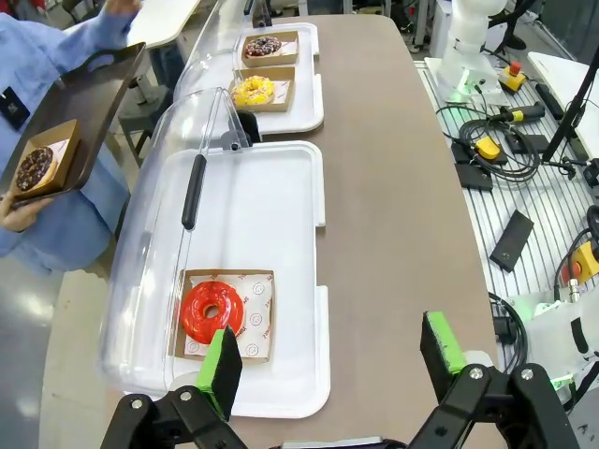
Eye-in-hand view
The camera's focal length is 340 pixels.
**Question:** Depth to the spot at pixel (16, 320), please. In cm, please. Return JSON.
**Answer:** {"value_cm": 137.5}

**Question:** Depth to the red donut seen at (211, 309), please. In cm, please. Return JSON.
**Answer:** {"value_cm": 46.2}

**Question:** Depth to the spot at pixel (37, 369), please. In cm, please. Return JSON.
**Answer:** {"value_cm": 124.0}

